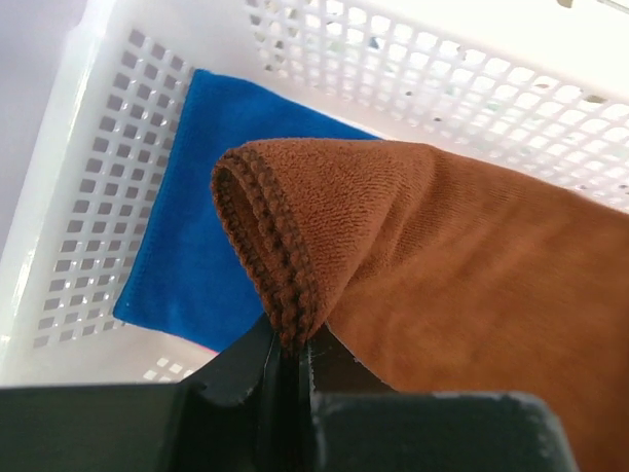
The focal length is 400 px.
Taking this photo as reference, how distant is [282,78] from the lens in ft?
0.76

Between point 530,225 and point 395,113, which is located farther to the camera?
point 395,113

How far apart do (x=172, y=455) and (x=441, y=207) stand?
6.08 inches

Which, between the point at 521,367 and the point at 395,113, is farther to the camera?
the point at 395,113

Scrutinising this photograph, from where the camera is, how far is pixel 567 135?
18.7cm

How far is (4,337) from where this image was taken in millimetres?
181

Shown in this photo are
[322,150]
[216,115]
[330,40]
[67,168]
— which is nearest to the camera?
[322,150]

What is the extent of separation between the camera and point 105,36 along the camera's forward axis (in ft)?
0.53

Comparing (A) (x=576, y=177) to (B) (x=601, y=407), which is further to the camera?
(A) (x=576, y=177)

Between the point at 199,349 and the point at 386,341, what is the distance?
137 millimetres

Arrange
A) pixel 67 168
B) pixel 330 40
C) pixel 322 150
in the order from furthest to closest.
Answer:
pixel 330 40
pixel 67 168
pixel 322 150

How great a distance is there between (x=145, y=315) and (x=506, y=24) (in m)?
0.28

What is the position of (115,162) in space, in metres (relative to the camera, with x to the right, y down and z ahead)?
(-0.094, -0.035, 0.190)

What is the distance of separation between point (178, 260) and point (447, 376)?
0.16 m

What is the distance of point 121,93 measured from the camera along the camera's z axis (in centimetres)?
17.6

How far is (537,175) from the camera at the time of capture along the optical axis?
0.23 metres

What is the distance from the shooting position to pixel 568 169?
21.4 cm

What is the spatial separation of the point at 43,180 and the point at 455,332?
7.66 inches

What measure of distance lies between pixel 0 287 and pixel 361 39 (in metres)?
0.20

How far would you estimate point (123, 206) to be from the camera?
0.21 metres

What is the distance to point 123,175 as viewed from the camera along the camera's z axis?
199 millimetres

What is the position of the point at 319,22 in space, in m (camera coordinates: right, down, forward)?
(0.002, -0.099, 0.185)

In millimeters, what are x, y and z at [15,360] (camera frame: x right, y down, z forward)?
(-141, 59, 189)
